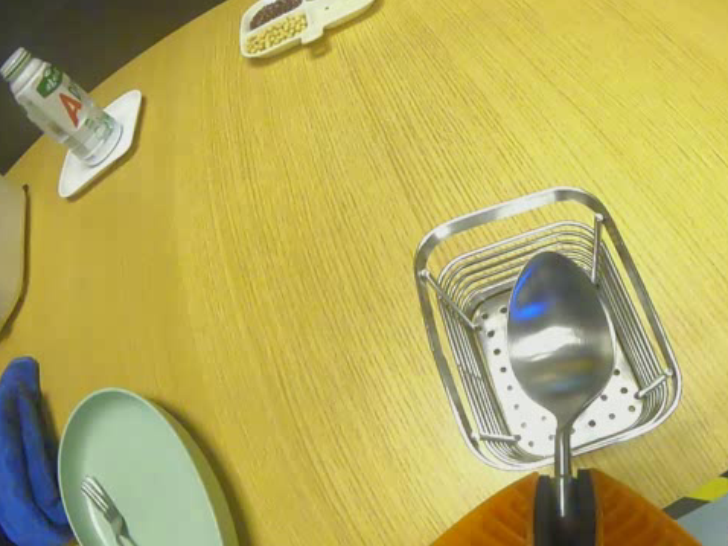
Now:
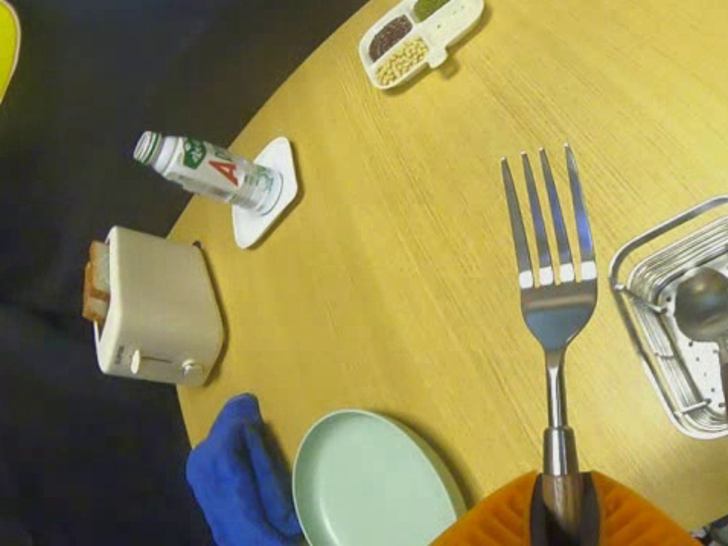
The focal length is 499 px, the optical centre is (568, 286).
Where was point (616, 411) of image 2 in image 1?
[408, 435]
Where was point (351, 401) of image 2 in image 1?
[125, 382]
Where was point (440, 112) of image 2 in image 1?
[295, 89]
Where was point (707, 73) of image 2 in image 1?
[577, 95]
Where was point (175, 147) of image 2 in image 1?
[36, 70]
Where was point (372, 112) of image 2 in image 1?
[229, 78]
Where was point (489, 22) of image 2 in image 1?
[376, 12]
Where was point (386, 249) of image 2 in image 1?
[194, 221]
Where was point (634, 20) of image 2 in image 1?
[520, 34]
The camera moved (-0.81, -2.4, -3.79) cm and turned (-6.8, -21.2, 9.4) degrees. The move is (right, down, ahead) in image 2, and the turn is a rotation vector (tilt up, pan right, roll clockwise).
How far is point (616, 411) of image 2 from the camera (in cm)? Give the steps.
Match in image 1: (408, 435)
Lens distortion: too large to triangulate
Depth: about 31.2 cm
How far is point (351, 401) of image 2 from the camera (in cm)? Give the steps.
Match in image 1: (125, 382)
Lens distortion: too large to triangulate
Depth: about 41.3 cm
